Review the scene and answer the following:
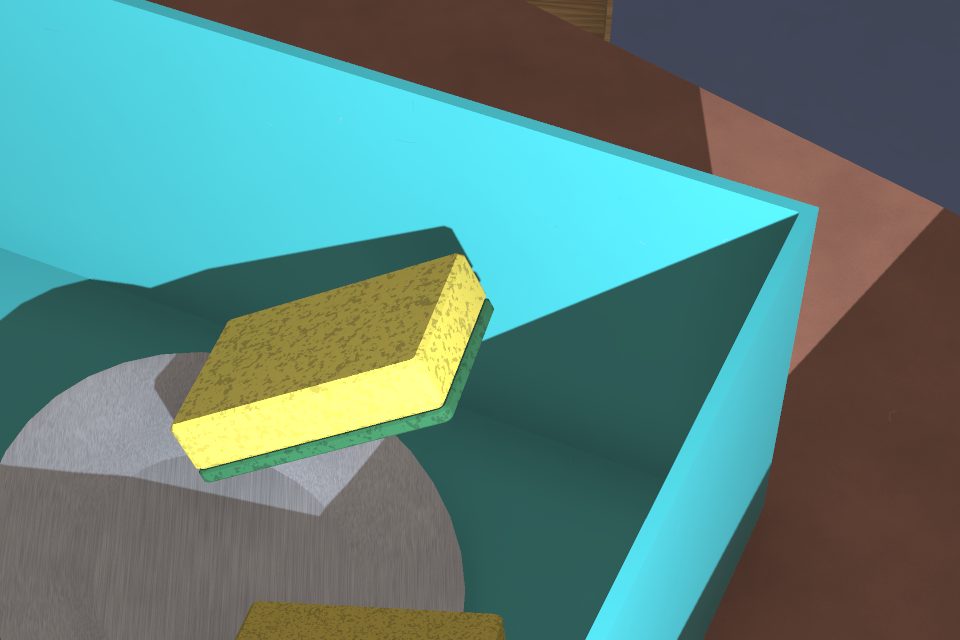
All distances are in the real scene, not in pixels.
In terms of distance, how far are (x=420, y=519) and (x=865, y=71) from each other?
1666 millimetres

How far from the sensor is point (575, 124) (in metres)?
1.065

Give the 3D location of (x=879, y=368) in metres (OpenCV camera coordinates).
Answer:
(0.176, 0.021, 0.957)

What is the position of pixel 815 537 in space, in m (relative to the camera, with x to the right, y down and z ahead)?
(0.137, 0.089, 0.890)

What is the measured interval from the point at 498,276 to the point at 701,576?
15.1 centimetres

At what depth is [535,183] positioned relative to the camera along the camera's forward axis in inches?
32.31

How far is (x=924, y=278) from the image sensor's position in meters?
0.996

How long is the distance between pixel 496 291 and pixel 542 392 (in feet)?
0.179

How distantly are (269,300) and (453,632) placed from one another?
212mm

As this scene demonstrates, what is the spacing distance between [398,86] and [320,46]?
0.960 feet

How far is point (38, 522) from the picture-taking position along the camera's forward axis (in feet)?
2.688

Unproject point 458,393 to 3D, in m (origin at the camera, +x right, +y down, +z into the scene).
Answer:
(-0.008, 0.027, 0.793)

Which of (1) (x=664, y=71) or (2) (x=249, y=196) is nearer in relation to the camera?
(2) (x=249, y=196)

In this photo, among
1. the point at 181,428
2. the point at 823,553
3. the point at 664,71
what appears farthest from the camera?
the point at 664,71

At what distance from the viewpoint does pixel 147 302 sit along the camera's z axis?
96.9cm

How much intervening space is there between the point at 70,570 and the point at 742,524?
0.853ft

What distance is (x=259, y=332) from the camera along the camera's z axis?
0.849 meters

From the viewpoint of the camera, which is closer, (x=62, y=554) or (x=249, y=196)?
(x=62, y=554)

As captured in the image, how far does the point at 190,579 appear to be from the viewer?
83.4cm

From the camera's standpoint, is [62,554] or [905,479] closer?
[62,554]

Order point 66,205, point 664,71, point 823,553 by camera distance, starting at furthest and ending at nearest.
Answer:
point 664,71 > point 66,205 > point 823,553

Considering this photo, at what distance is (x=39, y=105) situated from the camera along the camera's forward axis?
912 millimetres

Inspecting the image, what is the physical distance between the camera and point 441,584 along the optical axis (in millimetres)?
855
